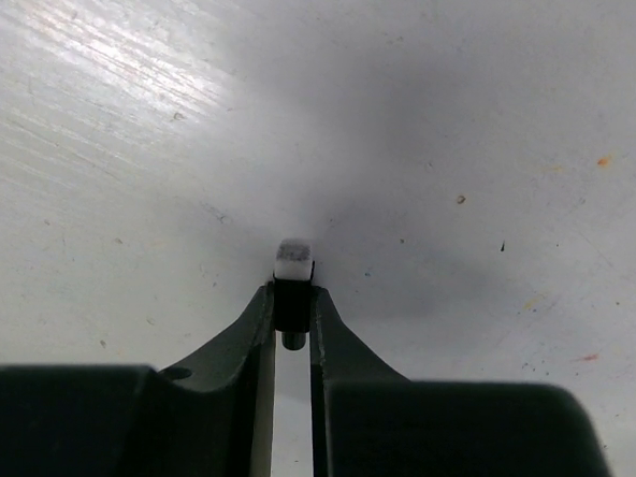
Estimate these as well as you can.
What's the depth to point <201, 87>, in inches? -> 4.5 in
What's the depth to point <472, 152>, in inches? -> 5.0 in
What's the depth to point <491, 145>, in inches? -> 4.9 in
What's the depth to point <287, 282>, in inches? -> 5.4 in
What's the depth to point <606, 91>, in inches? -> 4.7 in
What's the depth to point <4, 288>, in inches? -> 5.8 in
